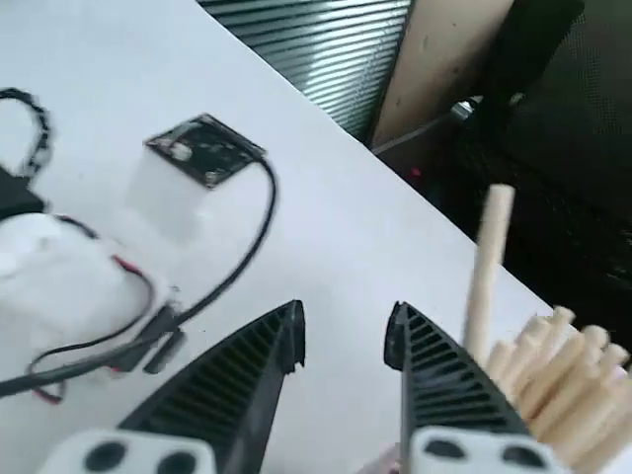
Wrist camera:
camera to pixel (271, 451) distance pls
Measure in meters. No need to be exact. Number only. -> 0.27
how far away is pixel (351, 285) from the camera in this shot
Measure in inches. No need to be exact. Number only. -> 14
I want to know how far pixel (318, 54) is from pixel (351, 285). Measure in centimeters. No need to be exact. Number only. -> 75
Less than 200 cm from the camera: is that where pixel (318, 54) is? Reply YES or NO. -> YES
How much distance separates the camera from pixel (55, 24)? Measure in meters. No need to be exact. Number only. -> 0.48
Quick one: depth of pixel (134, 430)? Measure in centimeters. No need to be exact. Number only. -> 8
